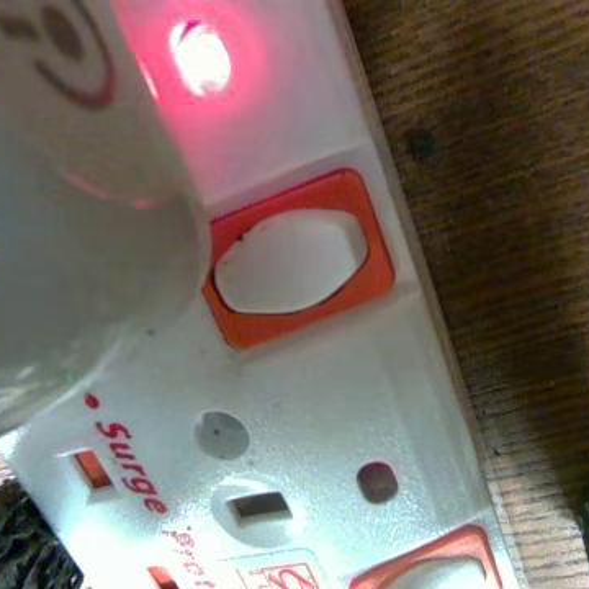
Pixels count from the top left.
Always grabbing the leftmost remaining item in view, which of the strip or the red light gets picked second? the strip
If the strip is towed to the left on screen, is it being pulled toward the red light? yes
